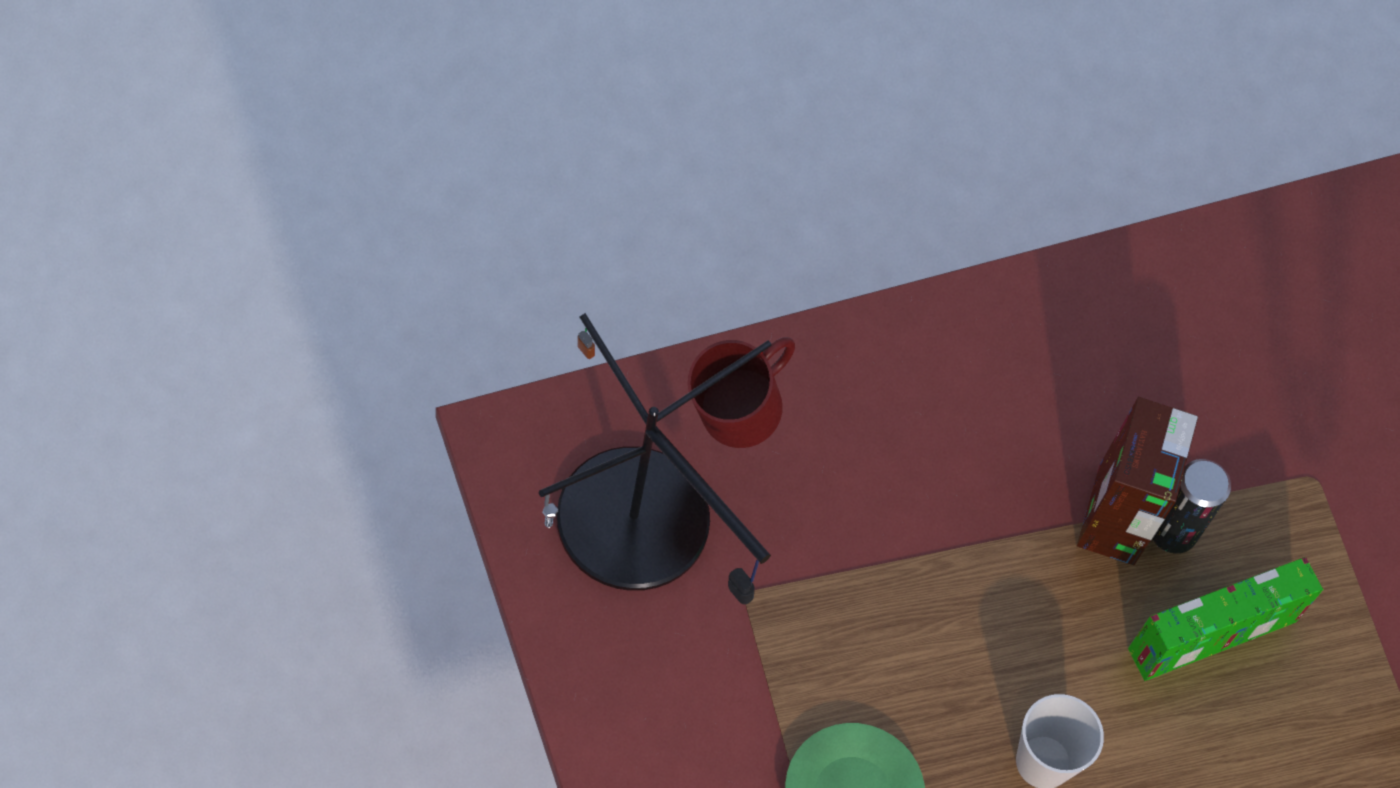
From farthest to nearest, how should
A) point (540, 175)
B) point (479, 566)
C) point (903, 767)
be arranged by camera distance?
point (540, 175), point (479, 566), point (903, 767)

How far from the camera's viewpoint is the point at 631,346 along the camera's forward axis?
3.883 m

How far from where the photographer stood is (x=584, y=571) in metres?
2.750

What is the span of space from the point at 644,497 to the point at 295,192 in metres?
1.334

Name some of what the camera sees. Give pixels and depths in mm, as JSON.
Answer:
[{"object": "plug", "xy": [586, 344], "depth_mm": 2583}, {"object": "box", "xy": [1224, 618], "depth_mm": 2697}]

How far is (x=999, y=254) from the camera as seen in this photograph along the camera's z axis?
4.009 m

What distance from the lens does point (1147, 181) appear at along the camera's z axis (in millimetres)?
4089

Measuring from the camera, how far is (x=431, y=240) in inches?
154.57

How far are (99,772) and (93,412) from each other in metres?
0.525

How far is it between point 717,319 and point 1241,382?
3.746 ft

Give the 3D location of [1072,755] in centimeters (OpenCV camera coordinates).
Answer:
(37.5, 36.4, 270.5)

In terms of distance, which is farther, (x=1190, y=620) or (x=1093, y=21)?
(x=1093, y=21)

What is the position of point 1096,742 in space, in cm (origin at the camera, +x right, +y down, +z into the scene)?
(39.1, 34.3, 264.5)

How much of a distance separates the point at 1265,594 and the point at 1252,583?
1.7cm

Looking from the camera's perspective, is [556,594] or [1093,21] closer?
[556,594]

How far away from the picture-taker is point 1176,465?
2.681 meters

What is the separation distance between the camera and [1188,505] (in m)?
2.722

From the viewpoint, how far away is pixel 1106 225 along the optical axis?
4.049 m
